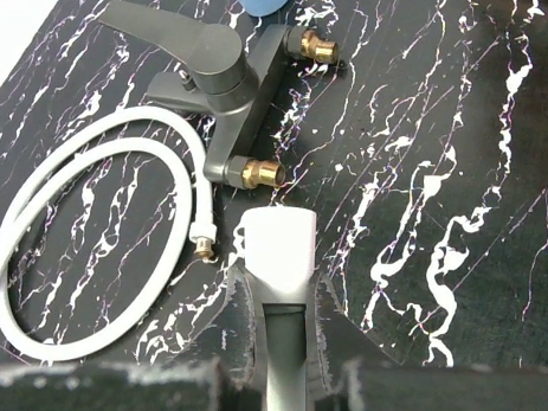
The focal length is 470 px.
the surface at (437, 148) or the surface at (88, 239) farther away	the surface at (88, 239)
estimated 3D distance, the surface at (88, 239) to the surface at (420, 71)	36.4 centimetres
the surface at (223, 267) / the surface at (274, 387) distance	27.3 centimetres
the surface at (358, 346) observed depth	9.0 centimetres
